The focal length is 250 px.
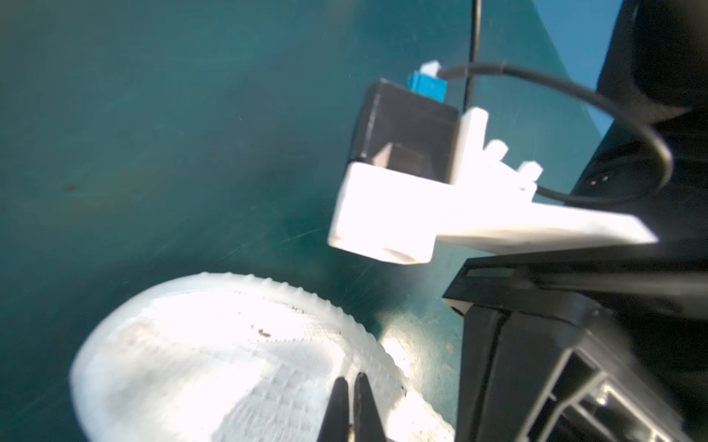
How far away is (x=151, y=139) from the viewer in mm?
117

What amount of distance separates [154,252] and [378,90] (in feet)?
0.371

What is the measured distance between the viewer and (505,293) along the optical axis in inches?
3.79

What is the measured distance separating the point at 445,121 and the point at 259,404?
0.367 feet

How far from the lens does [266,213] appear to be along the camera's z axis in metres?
0.136

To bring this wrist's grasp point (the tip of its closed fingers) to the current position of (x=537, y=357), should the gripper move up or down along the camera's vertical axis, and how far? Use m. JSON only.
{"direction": "up", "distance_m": 0.018}

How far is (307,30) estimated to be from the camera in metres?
0.169

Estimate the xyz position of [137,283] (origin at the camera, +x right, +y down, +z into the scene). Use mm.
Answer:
(-91, 17, 107)

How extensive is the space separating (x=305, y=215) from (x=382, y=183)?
0.086 metres

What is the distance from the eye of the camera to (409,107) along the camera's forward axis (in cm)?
7.2

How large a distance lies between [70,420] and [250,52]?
18.1cm

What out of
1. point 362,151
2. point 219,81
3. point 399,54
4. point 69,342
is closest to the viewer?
point 362,151

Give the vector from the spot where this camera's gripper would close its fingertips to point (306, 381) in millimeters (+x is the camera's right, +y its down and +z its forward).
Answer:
(-17, 3, 7)

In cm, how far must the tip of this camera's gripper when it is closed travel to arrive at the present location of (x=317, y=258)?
6.8

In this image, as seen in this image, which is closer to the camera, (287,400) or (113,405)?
(113,405)

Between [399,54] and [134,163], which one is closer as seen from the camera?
[134,163]

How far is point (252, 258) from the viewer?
0.424 feet

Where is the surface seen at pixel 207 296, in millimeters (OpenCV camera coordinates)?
(-52, 19, 90)

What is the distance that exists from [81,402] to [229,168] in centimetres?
10.1

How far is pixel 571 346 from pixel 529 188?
0.049 meters

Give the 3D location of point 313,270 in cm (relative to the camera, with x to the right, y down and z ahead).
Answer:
(-2.1, 1.6, 14.3)

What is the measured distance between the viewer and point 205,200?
4.87 inches

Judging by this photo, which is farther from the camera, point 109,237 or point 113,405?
point 109,237

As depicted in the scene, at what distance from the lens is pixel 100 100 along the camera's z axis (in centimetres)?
11.1

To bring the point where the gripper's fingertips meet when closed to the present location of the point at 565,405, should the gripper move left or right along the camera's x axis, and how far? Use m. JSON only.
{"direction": "right", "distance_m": 0.064}

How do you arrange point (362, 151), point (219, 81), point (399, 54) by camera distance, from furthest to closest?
point (399, 54)
point (219, 81)
point (362, 151)

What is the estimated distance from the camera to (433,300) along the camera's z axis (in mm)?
182
